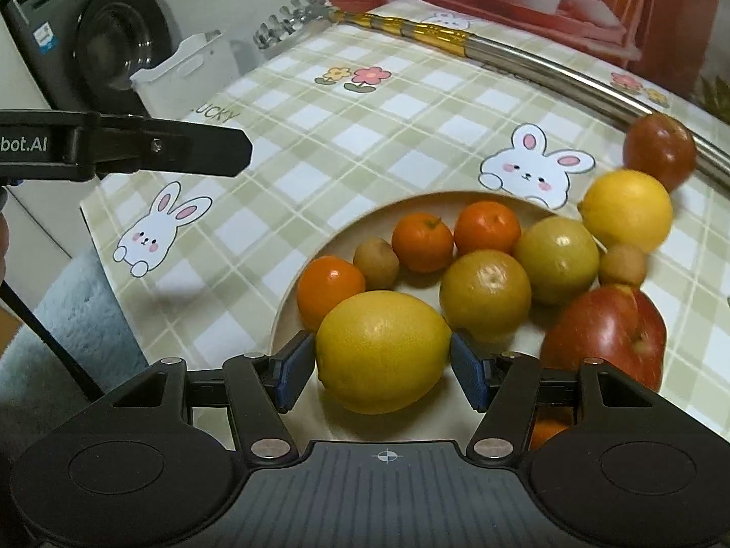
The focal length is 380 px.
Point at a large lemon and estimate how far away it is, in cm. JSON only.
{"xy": [383, 351], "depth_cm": 12.5}
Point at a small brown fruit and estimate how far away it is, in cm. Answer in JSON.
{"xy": [376, 263], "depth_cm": 20.5}
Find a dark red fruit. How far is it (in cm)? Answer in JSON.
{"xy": [660, 150], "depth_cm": 21.5}
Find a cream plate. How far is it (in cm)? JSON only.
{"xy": [287, 317], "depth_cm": 19.5}
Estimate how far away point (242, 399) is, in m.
0.07
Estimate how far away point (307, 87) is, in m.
0.38
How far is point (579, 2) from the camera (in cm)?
48.4
